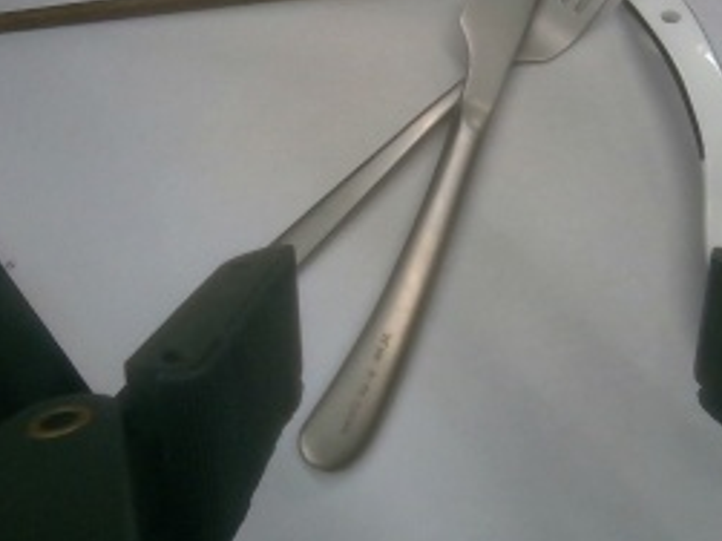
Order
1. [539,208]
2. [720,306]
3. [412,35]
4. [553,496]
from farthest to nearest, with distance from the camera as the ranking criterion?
1. [412,35]
2. [539,208]
3. [553,496]
4. [720,306]

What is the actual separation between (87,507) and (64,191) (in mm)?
175

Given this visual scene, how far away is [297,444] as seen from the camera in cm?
17.6

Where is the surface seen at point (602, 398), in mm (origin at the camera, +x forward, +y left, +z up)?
(165, -66, -35)

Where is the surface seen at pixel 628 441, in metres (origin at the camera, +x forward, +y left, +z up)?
(0.161, -0.071, -0.046)

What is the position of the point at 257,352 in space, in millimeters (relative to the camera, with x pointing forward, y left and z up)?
(84, 13, -11)

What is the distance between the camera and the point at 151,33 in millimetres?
223

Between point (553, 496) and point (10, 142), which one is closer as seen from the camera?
point (553, 496)

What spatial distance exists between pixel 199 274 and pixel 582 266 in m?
0.113

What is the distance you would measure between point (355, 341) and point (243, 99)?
0.293 feet

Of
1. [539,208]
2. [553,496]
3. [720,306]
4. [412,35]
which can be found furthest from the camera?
[412,35]

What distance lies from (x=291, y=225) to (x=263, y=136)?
33 mm

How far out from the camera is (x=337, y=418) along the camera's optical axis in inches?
6.80

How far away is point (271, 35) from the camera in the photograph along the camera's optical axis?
0.705ft

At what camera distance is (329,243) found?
19.0 centimetres

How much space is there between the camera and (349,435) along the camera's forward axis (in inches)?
6.74

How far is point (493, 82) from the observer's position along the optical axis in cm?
18.9

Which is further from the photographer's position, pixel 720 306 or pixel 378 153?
pixel 378 153

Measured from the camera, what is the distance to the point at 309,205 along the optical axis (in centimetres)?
19.5

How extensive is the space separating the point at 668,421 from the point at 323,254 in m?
0.108

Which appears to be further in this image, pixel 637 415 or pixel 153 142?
pixel 153 142

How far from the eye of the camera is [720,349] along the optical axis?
0.086 metres
